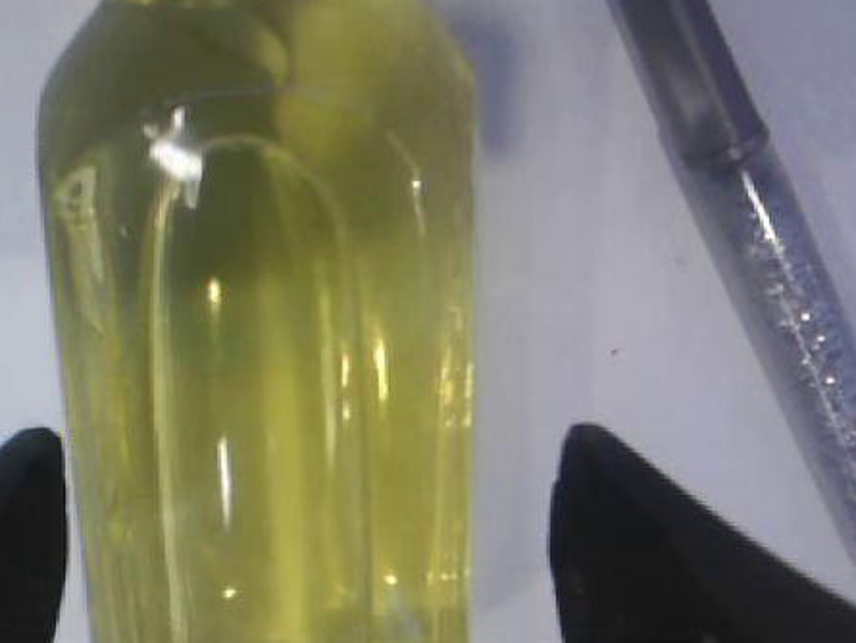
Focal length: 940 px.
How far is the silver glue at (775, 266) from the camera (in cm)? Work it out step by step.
Physical span ≈ 1.6 cm
Edge pixels: (727, 287), (816, 249)
Span in pixels = √((816 - 727)² + (287 - 249)²) = 97 px
Depth = focal length · physical span / span in pixels = 940 · 1.6 / 97 = 15.5 cm
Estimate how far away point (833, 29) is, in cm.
16.3
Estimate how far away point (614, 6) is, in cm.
16.3
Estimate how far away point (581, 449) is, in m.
0.110
